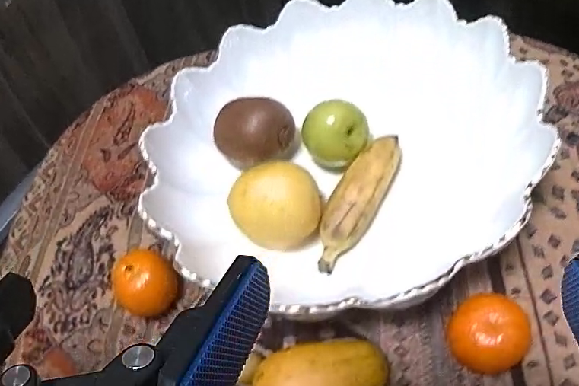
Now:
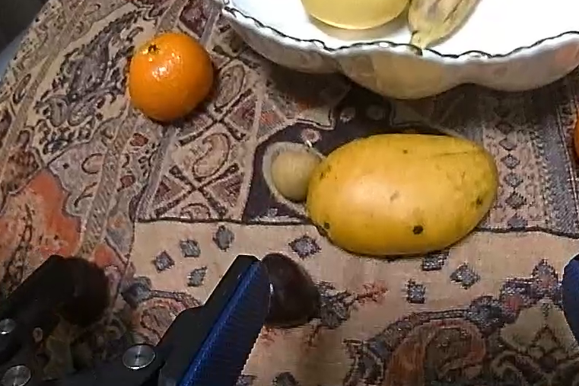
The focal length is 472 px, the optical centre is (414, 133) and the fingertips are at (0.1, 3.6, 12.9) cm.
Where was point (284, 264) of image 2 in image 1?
out of view
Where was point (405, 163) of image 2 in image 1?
[312, 371]
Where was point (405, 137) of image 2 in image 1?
[315, 346]
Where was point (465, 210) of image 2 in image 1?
out of view
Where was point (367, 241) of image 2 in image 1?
out of view
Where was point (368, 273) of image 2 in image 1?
out of view
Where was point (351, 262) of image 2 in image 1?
out of view
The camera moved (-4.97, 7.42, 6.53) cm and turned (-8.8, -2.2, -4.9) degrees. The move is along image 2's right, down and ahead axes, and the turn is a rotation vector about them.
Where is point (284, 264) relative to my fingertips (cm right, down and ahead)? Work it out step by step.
Match in image 1: out of view, so can't triangulate
Depth ~ 16.6 cm
Right of the camera ~ -4.8 cm
Down from the camera ~ 4.9 cm
From the fingertips = (right, down, depth) - fingertips = (-4.8, 4.9, 16.6) - (0.1, 3.6, 12.9) = (-4.9, 1.3, 3.7) cm
Is that point where the fingertips would close? no
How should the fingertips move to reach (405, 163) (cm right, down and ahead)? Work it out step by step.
Match in image 1: (312, 371)
Lens distortion: too large to triangulate
Depth ~ 17.4 cm
Right of the camera = (x - centre x) * depth / focal length = (405 - 414) * 17.4 / 472 = -0.3 cm
Down from the camera = (y - centre y) * depth / focal length = (163 - 133) * 17.4 / 472 = 1.1 cm
From the fingertips = (right, down, depth) - fingertips = (-0.3, 1.1, 17.4) - (0.1, 3.6, 12.9) = (-0.4, -2.5, 4.5) cm
Is that point where the fingertips would close? no
